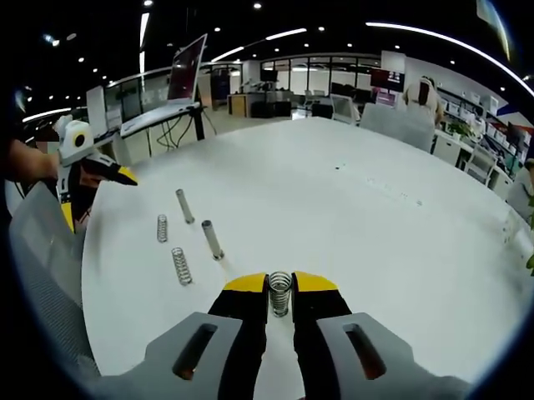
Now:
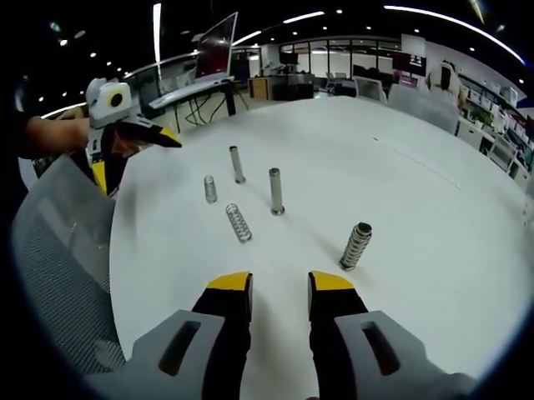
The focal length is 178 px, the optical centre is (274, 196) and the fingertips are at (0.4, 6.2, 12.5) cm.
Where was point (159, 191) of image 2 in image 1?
[121, 224]
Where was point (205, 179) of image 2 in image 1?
[159, 217]
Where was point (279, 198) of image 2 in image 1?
[217, 247]
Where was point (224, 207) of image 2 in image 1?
[171, 250]
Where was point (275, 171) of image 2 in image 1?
[208, 224]
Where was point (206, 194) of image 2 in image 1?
[158, 233]
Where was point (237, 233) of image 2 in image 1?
[180, 276]
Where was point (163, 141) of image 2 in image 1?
[121, 179]
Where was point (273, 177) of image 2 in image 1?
[206, 230]
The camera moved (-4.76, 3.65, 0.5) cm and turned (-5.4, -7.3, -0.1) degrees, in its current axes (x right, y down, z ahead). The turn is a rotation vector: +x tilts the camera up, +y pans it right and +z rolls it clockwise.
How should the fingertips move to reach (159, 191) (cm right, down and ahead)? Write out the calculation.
Same point in image 1: (121, 224)
Lens distortion: too large to triangulate
Depth by eye ~ 27.2 cm
Right of the camera ~ -20.6 cm
Down from the camera ~ -1.0 cm
Offset = (right, down, depth) - fingertips = (-20.6, -1.0, 27.2) - (0.4, 6.2, 12.5) = (-21.0, -7.2, 14.7) cm
Between the fingers? no
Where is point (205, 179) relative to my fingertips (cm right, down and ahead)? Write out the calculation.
Same point in image 1: (159, 217)
Lens distortion: too large to triangulate
Depth by eye ~ 26.2 cm
Right of the camera ~ -10.7 cm
Down from the camera ~ -2.7 cm
Offset = (right, down, depth) - fingertips = (-10.7, -2.7, 26.2) - (0.4, 6.2, 12.5) = (-11.1, -8.9, 13.7) cm
Between the fingers? no
